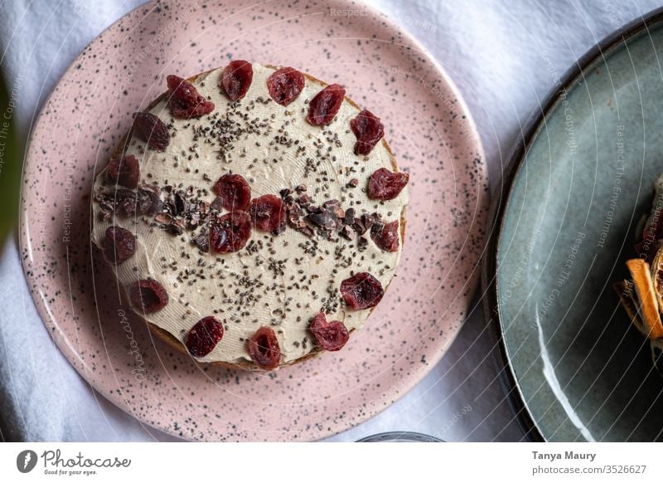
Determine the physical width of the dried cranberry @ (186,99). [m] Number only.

0.014

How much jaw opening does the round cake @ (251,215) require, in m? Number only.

0.120

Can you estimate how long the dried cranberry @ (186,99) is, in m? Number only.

0.020

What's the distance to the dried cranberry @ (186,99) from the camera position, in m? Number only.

0.363

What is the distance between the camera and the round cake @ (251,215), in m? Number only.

0.365

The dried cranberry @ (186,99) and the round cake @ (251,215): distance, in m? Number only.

0.051

